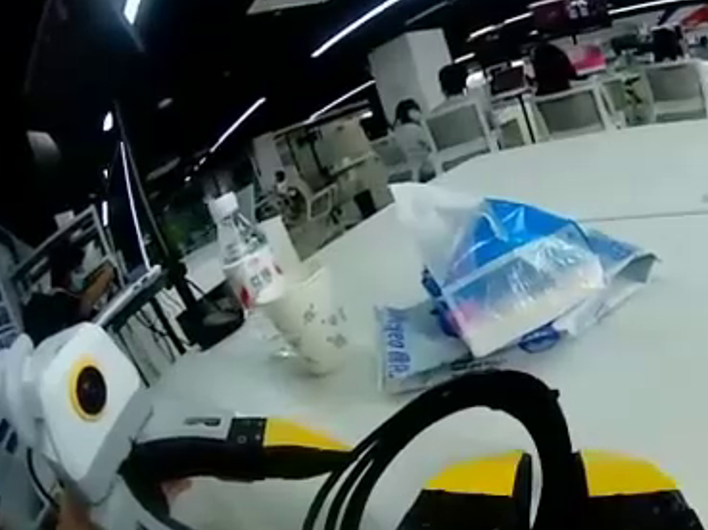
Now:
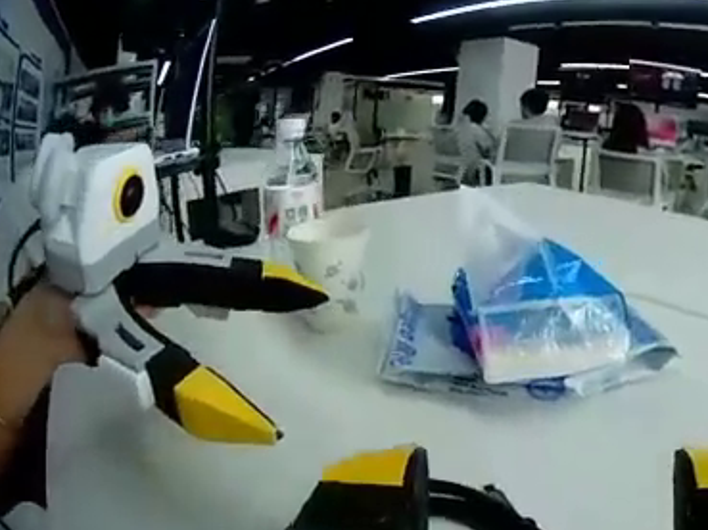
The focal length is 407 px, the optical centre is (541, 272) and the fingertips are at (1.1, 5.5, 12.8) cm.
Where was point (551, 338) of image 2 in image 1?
[522, 292]
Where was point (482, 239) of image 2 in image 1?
[428, 226]
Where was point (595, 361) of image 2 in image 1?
[574, 297]
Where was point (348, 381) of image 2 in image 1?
[359, 408]
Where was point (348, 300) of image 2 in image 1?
[335, 335]
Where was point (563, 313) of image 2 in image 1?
[524, 263]
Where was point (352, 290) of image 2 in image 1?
[335, 325]
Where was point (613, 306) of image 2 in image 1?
[570, 236]
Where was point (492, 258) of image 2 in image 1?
[442, 239]
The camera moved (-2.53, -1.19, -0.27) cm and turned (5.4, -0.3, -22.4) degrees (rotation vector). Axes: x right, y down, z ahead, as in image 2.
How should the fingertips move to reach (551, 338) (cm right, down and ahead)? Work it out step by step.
Match in image 1: (522, 292)
Lens distortion: small
With the camera's turn undone = (522, 292) rotated by (-5.4, 0.3, 22.4) degrees = (510, 321)
Disparity in x = 510 − 551 = -41 px
Pixels from centre = 510 − 541 = -31 px
Depth = (focal length × move right − pixels from centre × move ahead) ÷ disparity = (407 × (-2.53) − (-31) × (-0.27)) ÷ (-41) = (-1029.71 − 8.37) ÷ (-41) = -1038.08 ÷ (-41) = 25.3 cm
Right of the camera = (x − centre x) × depth ÷ focal length = (551 − 541) × 25.3 ÷ 407 = 0.6 cm
Down from the camera = (y − centre y) × depth ÷ focal length = (338 − 272) × 25.3 ÷ 407 = 4.1 cm
From the fingertips = (right, down, depth) − fingertips = (0.6, 4.1, 25.3) − (1.1, 5.5, 12.8) = (-0.5, -1.4, 12.5) cm
Between the fingers? no
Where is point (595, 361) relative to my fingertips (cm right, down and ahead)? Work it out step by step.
Match in image 1: (574, 297)
Lens distortion: small
With the camera's turn undone = (574, 297) rotated by (-5.4, 0.3, 22.4) degrees = (557, 346)
Disparity in x = 557 − 595 = -38 px
Pixels from centre = 557 − 541 = 16 px
Depth = (focal length × move right − pixels from centre × move ahead) ÷ disparity = (407 × (-2.53) − 16 × (-0.27)) ÷ (-38) = (-1029.71 − (-4.32)) ÷ (-38) = -1025.39 ÷ (-38) = 27.0 cm
Right of the camera ≈ 3.7 cm
Down from the camera ≈ 6.1 cm
From the fingertips = (right, down, depth) − fingertips = (3.7, 6.1, 27.0) − (1.1, 5.5, 12.8) = (2.6, 0.6, 14.2) cm
Between the fingers? no
